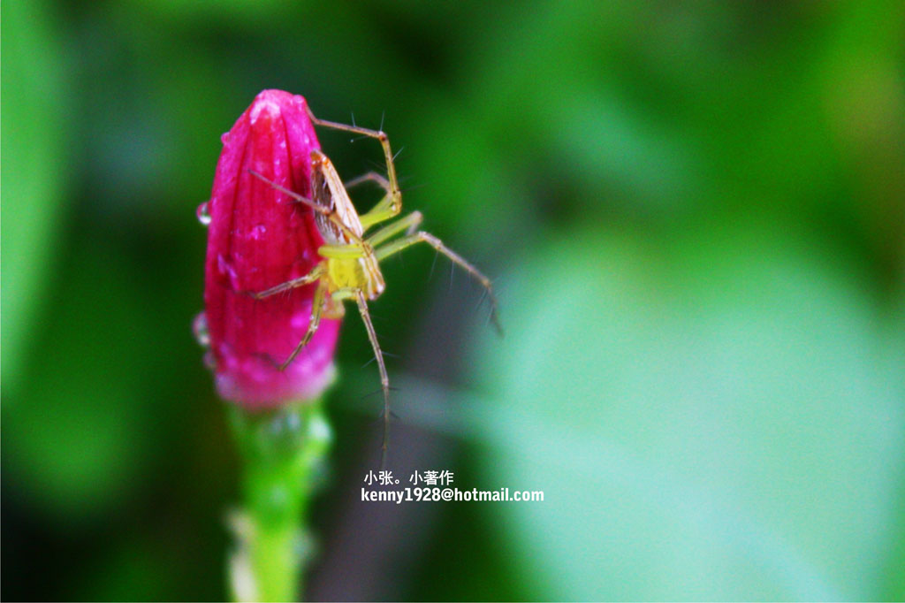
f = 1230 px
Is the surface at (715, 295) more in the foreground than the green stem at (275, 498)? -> no
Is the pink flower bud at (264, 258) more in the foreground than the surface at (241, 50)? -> yes
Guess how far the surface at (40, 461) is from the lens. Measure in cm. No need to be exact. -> 6 centimeters
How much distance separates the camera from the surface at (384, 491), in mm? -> 60 millimeters
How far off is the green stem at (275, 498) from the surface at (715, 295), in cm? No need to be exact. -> 3 centimeters
